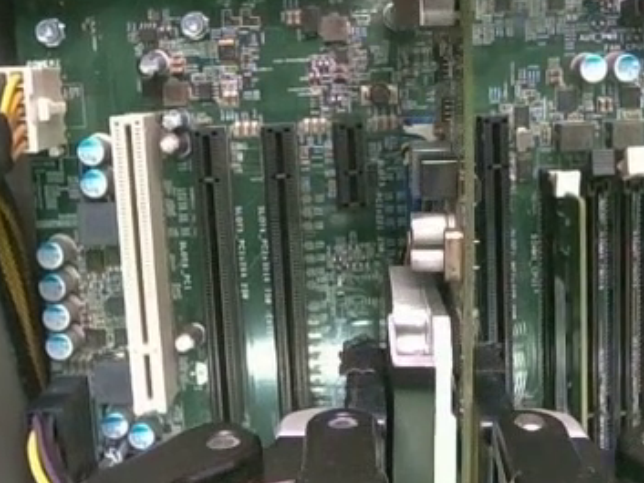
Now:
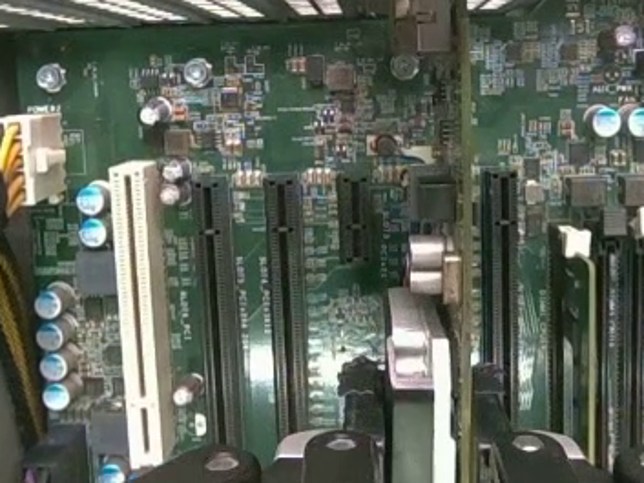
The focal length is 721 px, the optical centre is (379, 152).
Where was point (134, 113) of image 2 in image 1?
[132, 66]
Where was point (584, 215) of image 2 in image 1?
[573, 161]
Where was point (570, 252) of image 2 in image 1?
[560, 192]
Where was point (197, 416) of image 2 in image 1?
[199, 365]
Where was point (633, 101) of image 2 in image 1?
[619, 48]
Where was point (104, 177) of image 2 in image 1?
[105, 128]
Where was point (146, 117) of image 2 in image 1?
[145, 68]
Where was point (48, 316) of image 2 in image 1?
[50, 266]
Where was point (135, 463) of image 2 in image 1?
[139, 410]
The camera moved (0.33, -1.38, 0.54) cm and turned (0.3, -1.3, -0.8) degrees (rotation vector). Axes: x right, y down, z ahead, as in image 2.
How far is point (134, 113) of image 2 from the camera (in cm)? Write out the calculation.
Same point in image 1: (132, 66)
Lens distortion: small
With the camera's turn undone = (132, 66) rotated by (-0.3, 1.3, 0.8) degrees = (151, 67)
Parallax in y = 67 - 113 = -46 px
Pixels from centre = 67 - 152 = -85 px
Depth = (focal length · move down - pixels from centre · move ahead) / parallax = (721 · (-1.38) - (-85) · 0.54) / (-46) = (-994.98 - (-45.9)) / (-46) = -949.08 / (-46) = 20.6 cm
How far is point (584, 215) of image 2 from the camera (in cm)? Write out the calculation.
Same point in image 1: (573, 161)
Lens distortion: small
With the camera's turn undone = (573, 161) rotated by (-0.3, 1.3, 0.8) degrees = (590, 168)
Parallax in y = 168 - 215 = -47 px
Pixels from centre = 168 - 152 = 16 px
Depth = (focal length · move down - pixels from centre · move ahead) / parallax = (721 · (-1.38) - 16 · 0.54) / (-47) = (-994.98 - 8.64) / (-47) = -1003.62 / (-47) = 21.4 cm
